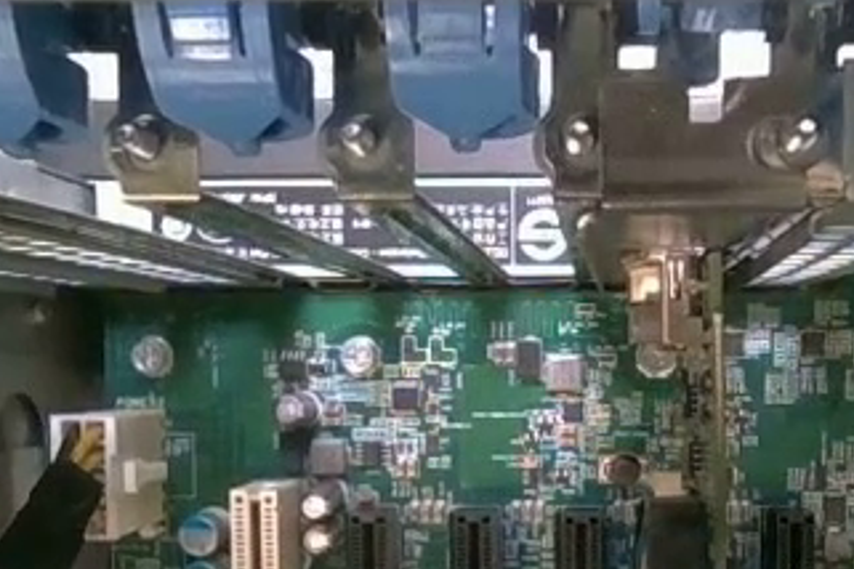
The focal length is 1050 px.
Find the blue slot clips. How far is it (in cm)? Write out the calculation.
Pixel: (214, 65)
Edges: (147, 75), (309, 75)
Size in pixels = 309 - 147 = 162 px
Real size ≈ 1.3 cm
Distance = focal length * real size / size in pixels = 1050 * 1.3 / 162 = 8.4 cm
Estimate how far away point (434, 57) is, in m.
0.084
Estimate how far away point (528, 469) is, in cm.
20.9
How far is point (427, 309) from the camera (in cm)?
20.7
